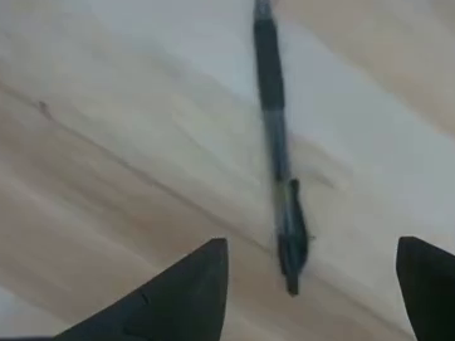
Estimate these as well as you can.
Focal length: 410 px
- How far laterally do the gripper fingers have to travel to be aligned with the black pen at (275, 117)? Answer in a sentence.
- Measured sideways from the fingers, the position of the black pen at (275, 117) is 1.0 cm left.
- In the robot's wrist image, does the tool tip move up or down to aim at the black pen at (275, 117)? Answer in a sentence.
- Aiming the end effector at the black pen at (275, 117) requires, in the camera image, a move up.
